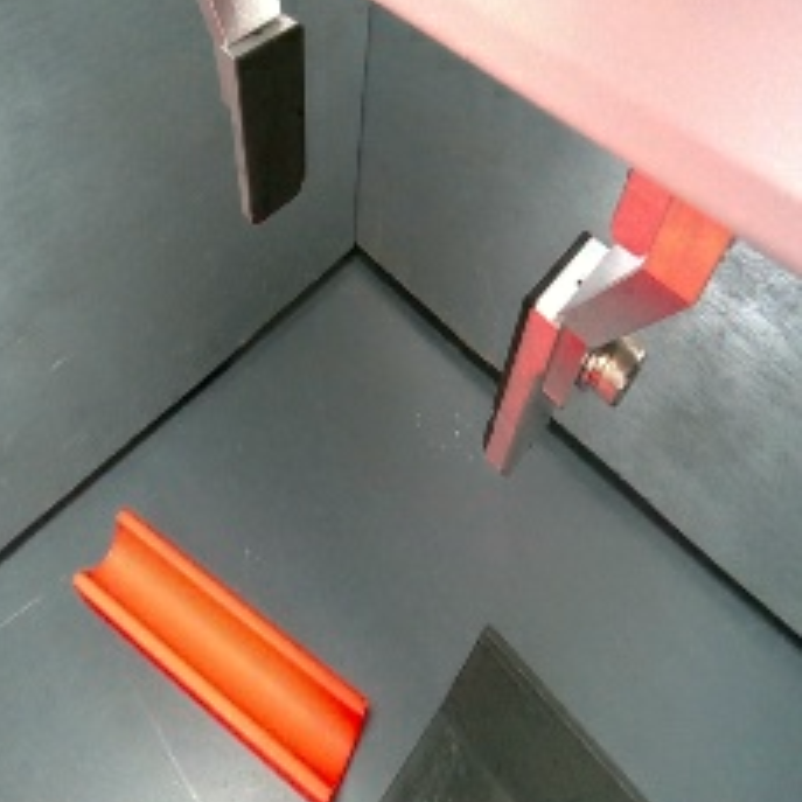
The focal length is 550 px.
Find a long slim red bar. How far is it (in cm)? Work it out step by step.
Location: (295, 712)
Opposite edges: (114, 551), (349, 761)
Size in pixels = √((349 − 114)² + (761 − 551)²) = 315 px
Real size ≈ 14.5 cm
Distance = focal length × real size / size in pixels = 550 × 14.5 / 315 = 25.3 cm
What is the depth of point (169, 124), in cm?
33.3
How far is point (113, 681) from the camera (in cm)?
27.3
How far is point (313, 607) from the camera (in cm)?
29.1
